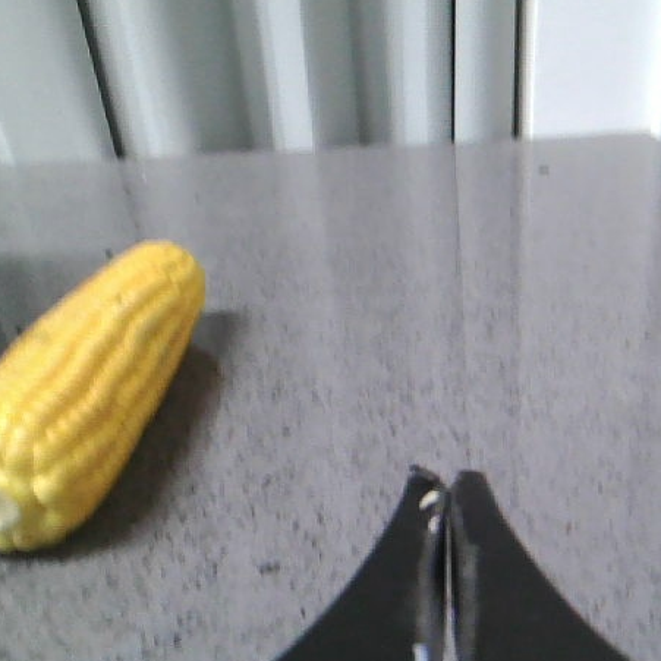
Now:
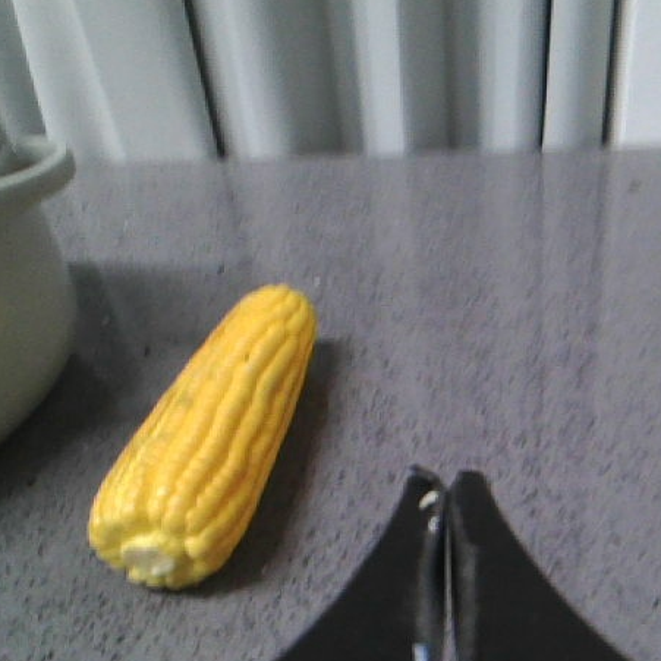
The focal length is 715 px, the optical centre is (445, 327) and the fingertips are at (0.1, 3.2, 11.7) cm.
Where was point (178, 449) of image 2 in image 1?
[28, 381]
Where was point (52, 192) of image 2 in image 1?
out of view
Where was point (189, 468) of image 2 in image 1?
[40, 399]
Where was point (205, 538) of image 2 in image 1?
[58, 478]
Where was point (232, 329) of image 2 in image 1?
[104, 276]
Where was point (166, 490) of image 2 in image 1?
[10, 421]
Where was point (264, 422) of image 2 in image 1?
[137, 365]
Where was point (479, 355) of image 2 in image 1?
[386, 317]
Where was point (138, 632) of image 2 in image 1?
out of view
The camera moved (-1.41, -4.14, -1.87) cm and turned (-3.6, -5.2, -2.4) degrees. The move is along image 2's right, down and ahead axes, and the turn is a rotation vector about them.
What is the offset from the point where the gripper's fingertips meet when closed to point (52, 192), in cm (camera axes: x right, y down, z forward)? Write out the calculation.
In image 1: out of view, so can't triangulate
Depth ≈ 26.4 cm
Right of the camera ≈ -14.3 cm
Down from the camera ≈ -4.9 cm
Offset = (right, down, depth) - fingertips = (-14.3, -4.9, 26.4) - (0.1, 3.2, 11.7) = (-14.4, -8.1, 14.7) cm
Between the fingers? no
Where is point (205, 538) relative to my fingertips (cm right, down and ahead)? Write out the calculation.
In image 1: (58, 478)
Lens distortion: small
With the camera's turn undone = (58, 478) rotated by (3.6, 5.2, 2.4) degrees = (137, 412)
Disparity in y = 412 - 538 = -126 px
Pixels from centre = 412 - 327 = 85 px
Depth = (focal length · move down - pixels from centre · move ahead) / disparity = (715 · (-4.14) - 85 · (-1.87)) / (-126) = (-2960.1 - (-158.95)) / (-126) = -2801.15 / (-126) = 22.2 cm
Right of the camera = (x - centre x) · depth / focal length = (205 - 445) · 22.2 / 715 = -7.5 cm
Down from the camera = (y - centre y) · depth / focal length = (538 - 327) · 22.2 / 715 = 6.6 cm
Offset = (right, down, depth) - fingertips = (-7.5, 6.6, 22.2) - (0.1, 3.2, 11.7) = (-7.6, 3.4, 10.5) cm
Between the fingers? no
